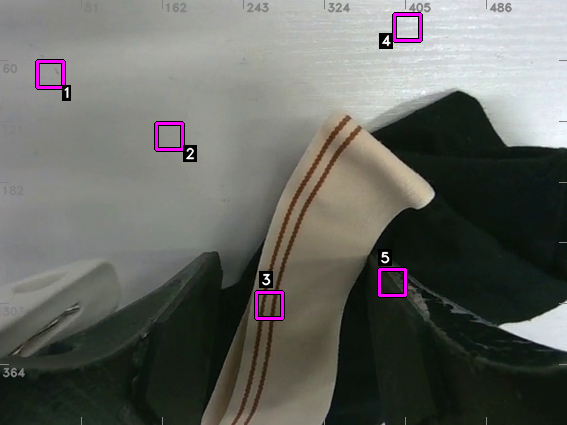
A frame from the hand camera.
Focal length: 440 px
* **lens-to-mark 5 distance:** 4 inches
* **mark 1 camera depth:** 5 inches
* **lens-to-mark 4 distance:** 5 inches
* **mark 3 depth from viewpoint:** 5 inches
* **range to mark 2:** 5 inches
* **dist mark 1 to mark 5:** 4 inches
